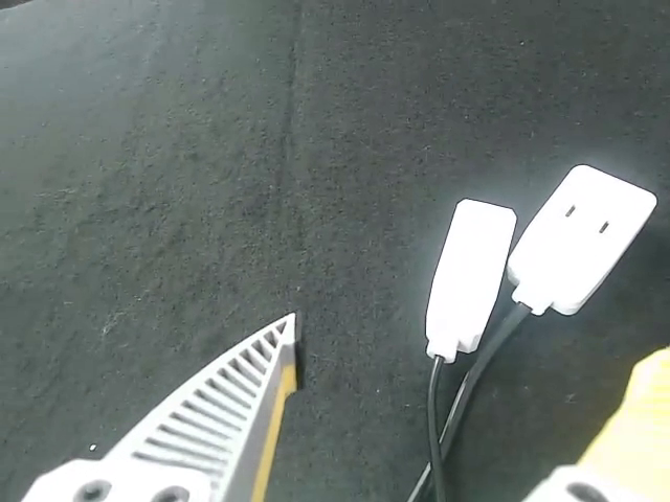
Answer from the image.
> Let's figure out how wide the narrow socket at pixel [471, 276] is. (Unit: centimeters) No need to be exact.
2 cm.
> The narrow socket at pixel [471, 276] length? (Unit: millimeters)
60 mm.
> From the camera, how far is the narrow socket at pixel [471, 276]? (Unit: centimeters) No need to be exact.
17 cm.
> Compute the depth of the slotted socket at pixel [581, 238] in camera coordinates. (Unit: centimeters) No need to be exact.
17 cm.
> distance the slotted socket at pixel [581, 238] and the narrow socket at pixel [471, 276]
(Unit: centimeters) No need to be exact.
4 cm.
